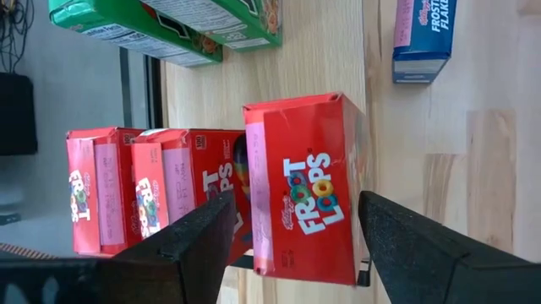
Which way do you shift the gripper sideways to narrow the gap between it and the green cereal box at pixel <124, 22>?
left
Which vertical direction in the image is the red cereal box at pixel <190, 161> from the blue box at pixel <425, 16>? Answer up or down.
down
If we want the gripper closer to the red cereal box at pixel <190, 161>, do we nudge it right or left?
left
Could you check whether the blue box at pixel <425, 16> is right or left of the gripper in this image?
right
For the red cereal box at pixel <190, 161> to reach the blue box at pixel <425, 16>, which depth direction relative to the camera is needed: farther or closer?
farther
